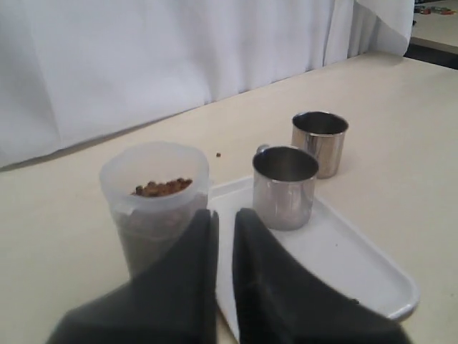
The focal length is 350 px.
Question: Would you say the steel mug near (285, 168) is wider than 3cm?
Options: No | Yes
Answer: Yes

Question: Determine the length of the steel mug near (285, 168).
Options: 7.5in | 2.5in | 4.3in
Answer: 4.3in

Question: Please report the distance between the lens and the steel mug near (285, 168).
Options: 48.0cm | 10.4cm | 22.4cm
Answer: 48.0cm

